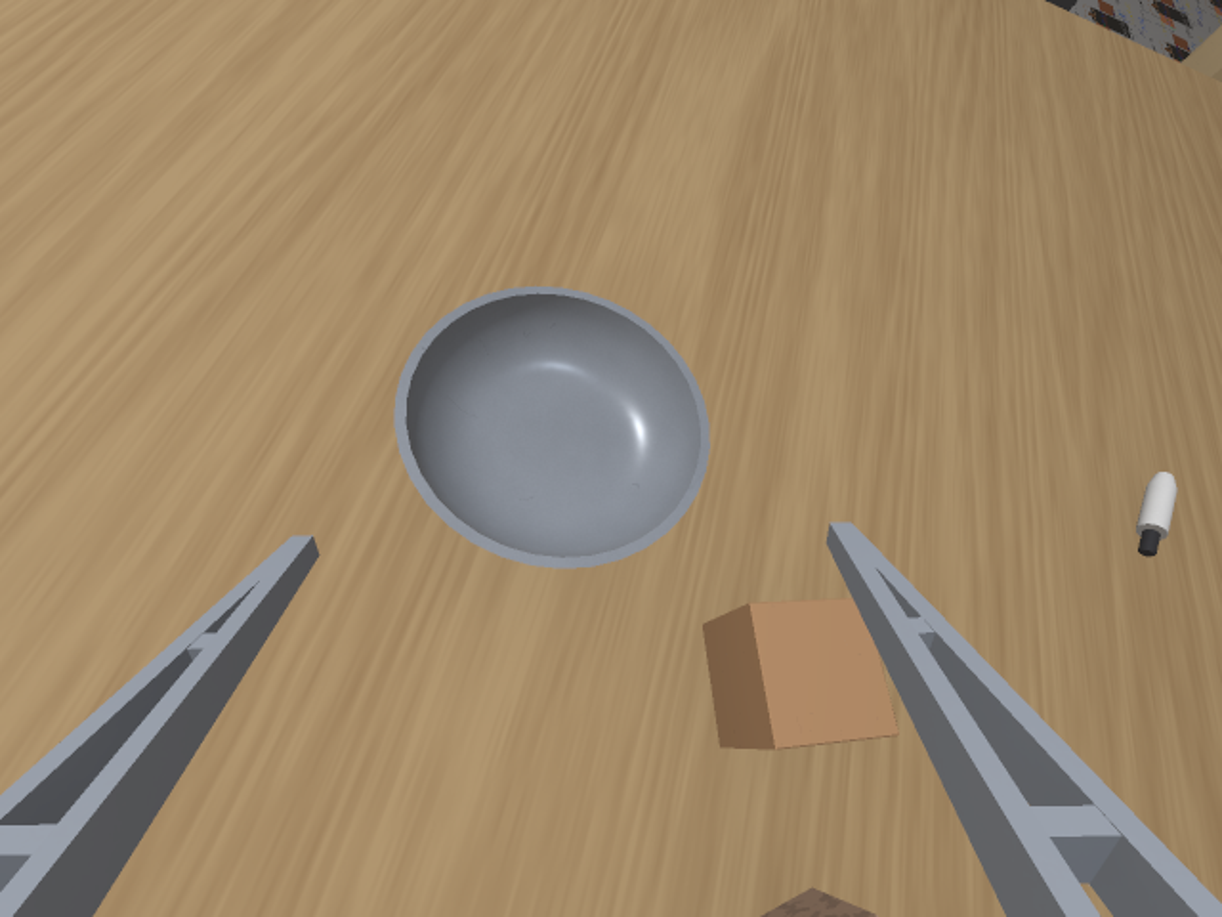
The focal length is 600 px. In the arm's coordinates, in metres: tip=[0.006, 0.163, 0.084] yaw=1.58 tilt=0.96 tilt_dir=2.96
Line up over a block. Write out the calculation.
Block: at (797, 675)
Spot straight below the gripper: (535, 599)
Error right in the picture ≈ 0.061 m
Error up in the picture ≈ -0.024 m
Picture right, in the arm's axes = (cos(yaw), sin(yaw)) = (cos(1.58), sin(1.58)) = (-0.009, 1.000)
Picture up, in the arm's axes = (-sin(yaw), cos(yaw)) = (-1.000, -0.009)
Move = error right × picture right + error up × picture up = 0.061 × (-0.009, 1.000) + (-0.024) × (-1.000, -0.009) = (0.023, 0.061) m
Goal = tip + move = (0.006, 0.163) + (0.023, 0.061) = (0.029, 0.224) m
Length of the move = √(0.023² + 0.061²) = 0.065 m
Lined up before the move (within 0.02 m)? 0.065 ≥ 0.02, so no
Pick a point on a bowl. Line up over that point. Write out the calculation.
Bowl: at (552, 426)
Spot straight below the gripper: (535, 599)
Error right in the picture ≈ 0.004 m
Error up in the picture ≈ 0.055 m
Picture right, in the arm's axes = (cos(yaw), sin(yaw)) = (cos(1.58), sin(1.58)) = (-0.009, 1.000)
Picture up, in the arm's axes = (-sin(yaw), cos(yaw)) = (-1.000, -0.009)
Move = error right × picture right + error up × picture up = 0.004 × (-0.009, 1.000) + 0.055 × (-1.000, -0.009) = (-0.055, 0.004) m
Goal = tip + move = (0.006, 0.163) + (-0.055, 0.004) = (-0.049, 0.167) m
Length of the move = √((-0.055)² + 0.004²) = 0.055 m
Lined up before the move (within 0.02 m)? 0.055 ≥ 0.02, so no
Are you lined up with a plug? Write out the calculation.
Plug: at (1156, 512)
Spot straight below the gripper: (535, 599)
Error right in the picture ≈ 0.240 m
Error up in the picture ≈ 0.038 m
Picture right, in the arm's axes = (cos(yaw), sin(yaw)) = (cos(1.58), sin(1.58)) = (-0.009, 1.000)
Picture up, in the arm's axes = (-sin(yaw), cos(yaw)) = (-1.000, -0.009)
Move = error right × picture right + error up × picture up = 0.240 × (-0.009, 1.000) + 0.038 × (-1.000, -0.009) = (-0.040, 0.240) m
Goal = tip + move = (0.006, 0.163) + (-0.040, 0.240) = (-0.034, 0.403) m
Length of the move = √((-0.040)² + 0.240²) = 0.243 m
Lined up (within 0.02 m)? 0.243 ≥ 0.02, so no
